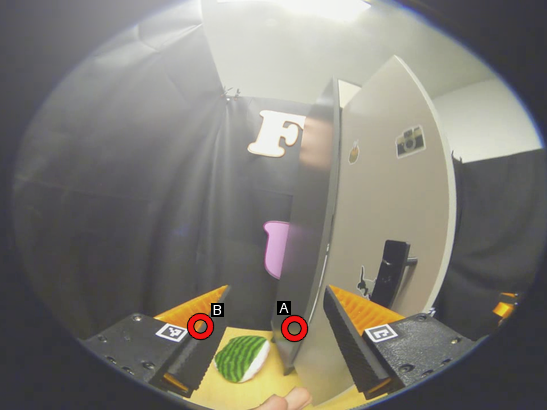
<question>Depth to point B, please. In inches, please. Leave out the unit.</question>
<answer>3.0</answer>
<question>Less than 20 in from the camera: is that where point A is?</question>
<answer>yes</answer>
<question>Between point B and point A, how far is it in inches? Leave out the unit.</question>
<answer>14.6</answer>
